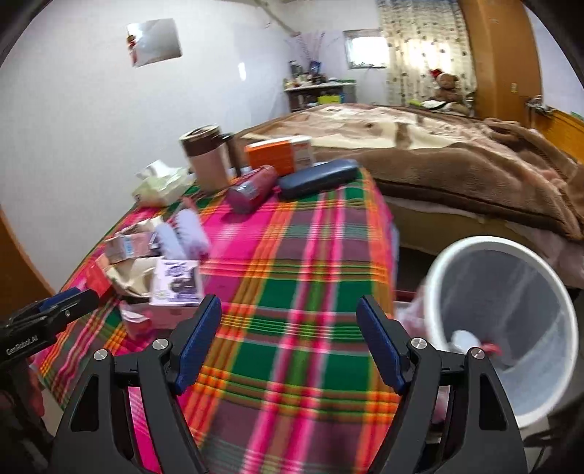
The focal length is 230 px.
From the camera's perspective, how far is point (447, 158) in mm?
462

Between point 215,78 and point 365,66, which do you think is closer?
point 215,78

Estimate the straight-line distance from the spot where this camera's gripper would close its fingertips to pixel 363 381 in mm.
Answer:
87

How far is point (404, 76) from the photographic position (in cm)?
165.3

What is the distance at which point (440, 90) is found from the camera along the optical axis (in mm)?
1514

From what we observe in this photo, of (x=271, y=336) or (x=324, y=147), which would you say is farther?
(x=324, y=147)

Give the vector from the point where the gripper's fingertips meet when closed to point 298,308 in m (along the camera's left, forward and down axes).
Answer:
(-0.010, 0.074, 0.025)

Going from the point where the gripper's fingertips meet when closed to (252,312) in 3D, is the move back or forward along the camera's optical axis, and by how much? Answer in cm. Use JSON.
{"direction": "forward", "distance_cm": 8.0}

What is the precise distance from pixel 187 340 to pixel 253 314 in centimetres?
13.5

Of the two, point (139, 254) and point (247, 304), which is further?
point (139, 254)

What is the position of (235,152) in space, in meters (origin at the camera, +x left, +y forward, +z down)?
(0.097, 0.402, -0.174)

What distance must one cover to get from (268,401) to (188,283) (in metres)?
0.13

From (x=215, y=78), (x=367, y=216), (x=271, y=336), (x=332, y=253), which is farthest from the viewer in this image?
(x=215, y=78)

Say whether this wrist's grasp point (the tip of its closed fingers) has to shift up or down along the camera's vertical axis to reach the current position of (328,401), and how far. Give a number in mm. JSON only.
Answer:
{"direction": "down", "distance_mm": 78}

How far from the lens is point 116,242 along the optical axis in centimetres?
24.0

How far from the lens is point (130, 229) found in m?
0.31

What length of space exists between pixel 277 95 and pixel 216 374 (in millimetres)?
2538

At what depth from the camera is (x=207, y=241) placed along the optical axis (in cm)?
28.4

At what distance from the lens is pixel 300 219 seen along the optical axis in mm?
313

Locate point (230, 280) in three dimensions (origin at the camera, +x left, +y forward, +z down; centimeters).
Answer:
(6.3, 24.7, 4.3)

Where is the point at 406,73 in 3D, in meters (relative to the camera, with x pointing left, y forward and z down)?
(-1.266, 1.620, -1.794)

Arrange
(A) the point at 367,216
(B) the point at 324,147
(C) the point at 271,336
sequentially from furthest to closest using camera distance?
(B) the point at 324,147
(A) the point at 367,216
(C) the point at 271,336

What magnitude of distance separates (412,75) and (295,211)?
2.51 meters

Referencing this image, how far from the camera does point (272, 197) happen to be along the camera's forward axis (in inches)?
15.04

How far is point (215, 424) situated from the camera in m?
0.12

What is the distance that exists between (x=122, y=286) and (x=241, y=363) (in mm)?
161

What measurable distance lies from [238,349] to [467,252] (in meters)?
0.28
